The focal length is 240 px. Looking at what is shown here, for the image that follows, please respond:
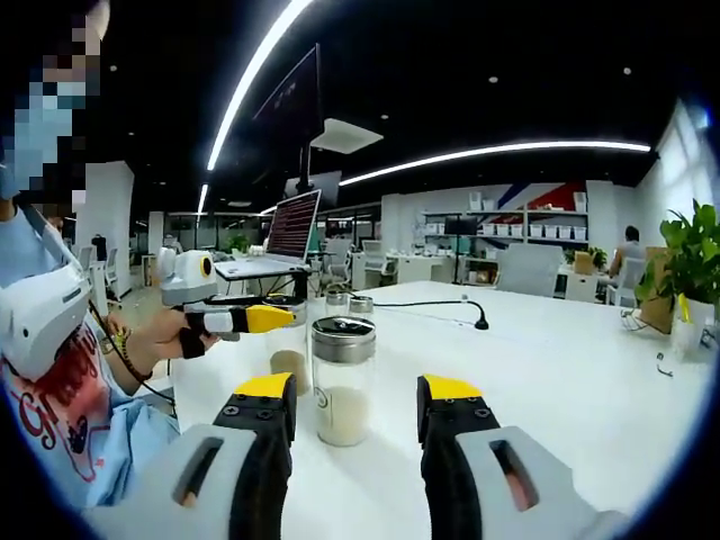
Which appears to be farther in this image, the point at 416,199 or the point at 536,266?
the point at 416,199

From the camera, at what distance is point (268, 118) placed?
795 millimetres

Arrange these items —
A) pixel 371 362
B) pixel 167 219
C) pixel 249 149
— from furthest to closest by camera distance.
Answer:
pixel 167 219 → pixel 249 149 → pixel 371 362

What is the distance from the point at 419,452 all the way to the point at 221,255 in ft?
8.938

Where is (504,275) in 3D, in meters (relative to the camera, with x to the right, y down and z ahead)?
(1.030, 0.038, 1.440)

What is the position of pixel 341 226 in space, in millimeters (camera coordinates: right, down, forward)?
(-400, -1066, 5827)

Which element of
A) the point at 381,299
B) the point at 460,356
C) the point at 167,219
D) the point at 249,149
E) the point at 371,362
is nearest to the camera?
the point at 371,362

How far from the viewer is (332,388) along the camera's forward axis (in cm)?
17.8

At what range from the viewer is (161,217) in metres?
4.302

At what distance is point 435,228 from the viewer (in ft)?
17.891

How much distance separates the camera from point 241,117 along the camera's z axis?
251.3 cm

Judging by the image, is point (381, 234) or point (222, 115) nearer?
point (222, 115)

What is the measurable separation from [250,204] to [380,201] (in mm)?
3267

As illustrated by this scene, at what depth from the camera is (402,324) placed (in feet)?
1.888

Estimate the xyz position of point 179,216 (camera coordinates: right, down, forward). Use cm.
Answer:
(-446.2, -133.1, 462.4)

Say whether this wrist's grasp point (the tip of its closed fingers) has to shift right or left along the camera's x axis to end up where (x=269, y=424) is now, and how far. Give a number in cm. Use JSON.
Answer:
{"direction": "left", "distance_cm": 3.9}

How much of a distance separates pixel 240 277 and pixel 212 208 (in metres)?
5.719

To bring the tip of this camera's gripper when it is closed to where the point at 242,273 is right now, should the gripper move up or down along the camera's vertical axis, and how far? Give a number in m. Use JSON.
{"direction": "up", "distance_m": 0.044}

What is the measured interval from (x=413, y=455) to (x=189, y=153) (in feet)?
16.176

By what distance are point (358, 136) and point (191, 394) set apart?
142.47 inches

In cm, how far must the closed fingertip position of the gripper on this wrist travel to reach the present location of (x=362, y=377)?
6.6

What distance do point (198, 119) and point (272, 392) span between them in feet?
12.430

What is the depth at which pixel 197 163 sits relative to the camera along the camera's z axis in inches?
144.73

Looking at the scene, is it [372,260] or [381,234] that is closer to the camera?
[372,260]

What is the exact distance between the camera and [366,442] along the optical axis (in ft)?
0.630

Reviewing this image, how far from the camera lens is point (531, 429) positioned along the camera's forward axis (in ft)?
0.544

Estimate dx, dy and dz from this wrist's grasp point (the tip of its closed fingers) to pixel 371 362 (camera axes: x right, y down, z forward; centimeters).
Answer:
(0.1, 2.4, 6.3)
